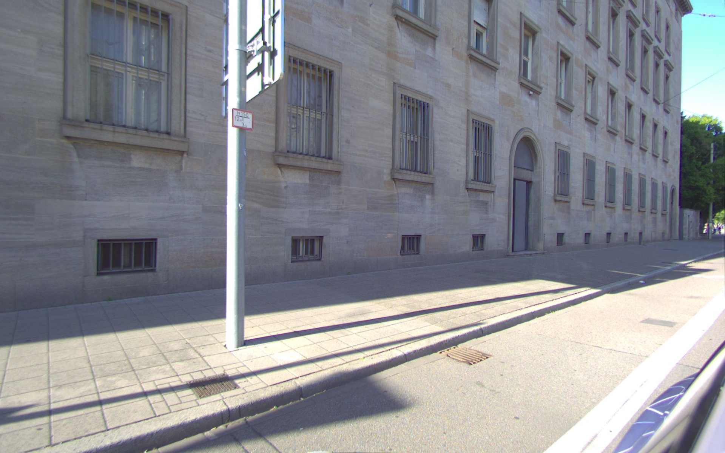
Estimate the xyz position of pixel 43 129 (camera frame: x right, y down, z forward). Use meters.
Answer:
(-4.38, -1.25, 5.23)

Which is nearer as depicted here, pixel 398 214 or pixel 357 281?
pixel 357 281

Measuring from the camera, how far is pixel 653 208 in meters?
26.7

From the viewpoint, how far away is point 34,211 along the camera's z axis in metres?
5.19

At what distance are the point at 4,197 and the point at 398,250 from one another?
25.0ft

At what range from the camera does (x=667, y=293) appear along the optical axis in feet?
27.2

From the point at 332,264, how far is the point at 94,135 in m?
4.92

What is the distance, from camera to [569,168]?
55.3 feet

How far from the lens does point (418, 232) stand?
34.1 feet

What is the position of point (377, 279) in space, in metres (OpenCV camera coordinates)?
(0.43, 1.20, 8.23)

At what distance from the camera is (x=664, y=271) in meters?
12.0

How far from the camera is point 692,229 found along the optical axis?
1503 inches

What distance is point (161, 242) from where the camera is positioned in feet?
20.4

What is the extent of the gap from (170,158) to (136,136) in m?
0.60

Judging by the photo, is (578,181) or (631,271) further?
(578,181)

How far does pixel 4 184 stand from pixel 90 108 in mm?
1572

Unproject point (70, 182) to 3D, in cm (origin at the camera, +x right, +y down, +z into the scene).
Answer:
(-416, -56, 543)

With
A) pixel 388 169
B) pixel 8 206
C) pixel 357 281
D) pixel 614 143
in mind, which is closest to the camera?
pixel 8 206

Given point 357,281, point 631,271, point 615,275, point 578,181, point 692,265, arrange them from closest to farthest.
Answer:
point 357,281 < point 615,275 < point 631,271 < point 692,265 < point 578,181

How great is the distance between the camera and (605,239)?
66.4 ft

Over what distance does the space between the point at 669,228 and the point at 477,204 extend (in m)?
27.6

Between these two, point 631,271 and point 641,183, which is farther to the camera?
point 641,183

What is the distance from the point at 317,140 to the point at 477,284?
15.3ft
